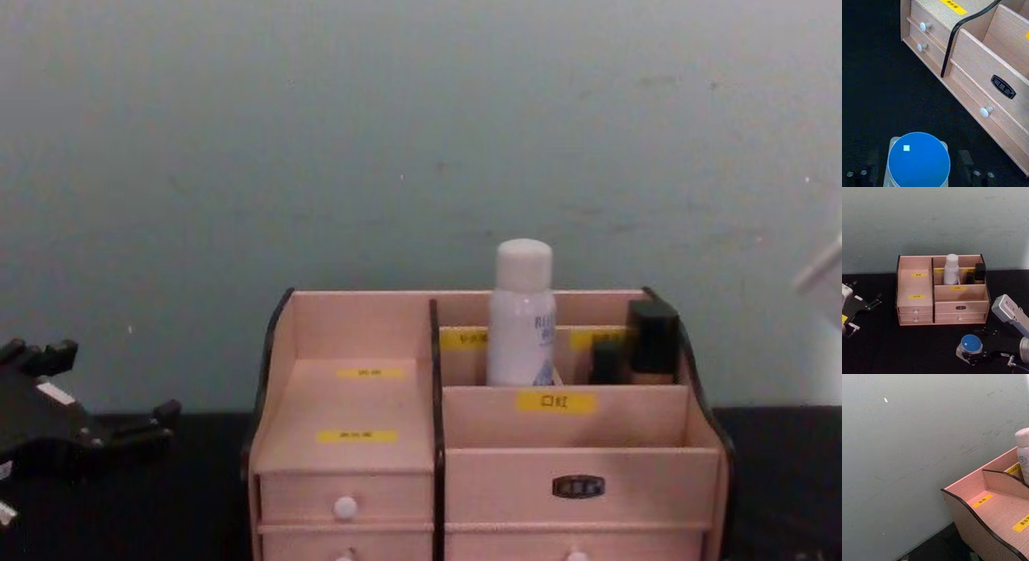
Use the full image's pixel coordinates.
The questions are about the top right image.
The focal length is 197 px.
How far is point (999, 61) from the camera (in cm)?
19.5
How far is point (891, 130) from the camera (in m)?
0.243
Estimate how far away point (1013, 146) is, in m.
0.227
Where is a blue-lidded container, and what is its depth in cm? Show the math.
Location: (918, 162)
Endpoints: (886, 166), (950, 166)
Size in pixels = 950 − 886 = 64 px
True size ≈ 5.4 cm
Depth = focal length × true size / size in pixels = 197 × 5.4 / 64 = 16.6 cm
